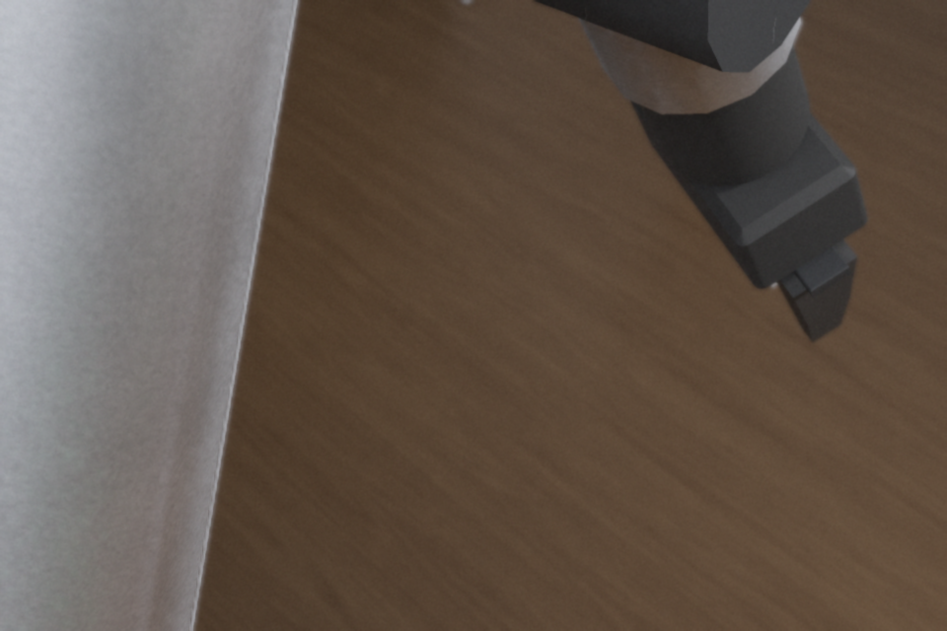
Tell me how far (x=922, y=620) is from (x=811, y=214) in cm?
130.5

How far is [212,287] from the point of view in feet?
0.741

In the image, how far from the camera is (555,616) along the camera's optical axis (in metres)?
1.652

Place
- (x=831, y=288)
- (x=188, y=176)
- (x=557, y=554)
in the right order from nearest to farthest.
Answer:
(x=188, y=176) < (x=831, y=288) < (x=557, y=554)

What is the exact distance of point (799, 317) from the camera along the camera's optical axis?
57.1 cm

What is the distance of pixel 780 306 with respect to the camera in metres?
2.086

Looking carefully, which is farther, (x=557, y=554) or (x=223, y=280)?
(x=557, y=554)

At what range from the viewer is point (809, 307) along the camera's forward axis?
53.1cm

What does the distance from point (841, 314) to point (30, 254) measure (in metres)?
0.420

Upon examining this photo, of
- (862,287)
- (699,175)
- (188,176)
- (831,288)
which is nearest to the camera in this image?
(188,176)

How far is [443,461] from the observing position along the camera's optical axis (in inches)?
72.10

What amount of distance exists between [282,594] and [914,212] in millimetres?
1179

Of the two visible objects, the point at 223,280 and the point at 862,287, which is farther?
the point at 862,287

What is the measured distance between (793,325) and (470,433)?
50.4 cm

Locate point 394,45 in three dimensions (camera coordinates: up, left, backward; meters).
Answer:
(0.478, 0.141, -2.613)

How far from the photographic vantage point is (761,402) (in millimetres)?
1931

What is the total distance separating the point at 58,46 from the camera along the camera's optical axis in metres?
0.195

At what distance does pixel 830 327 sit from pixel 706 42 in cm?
25.7

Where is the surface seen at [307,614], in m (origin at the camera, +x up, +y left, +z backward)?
(-0.334, 0.185, -1.644)

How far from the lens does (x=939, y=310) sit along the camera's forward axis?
208.9 centimetres

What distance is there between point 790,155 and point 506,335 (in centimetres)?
154.8

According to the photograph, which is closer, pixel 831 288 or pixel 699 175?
pixel 699 175

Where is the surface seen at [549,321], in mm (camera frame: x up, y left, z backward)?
(-9, -106, -2044)
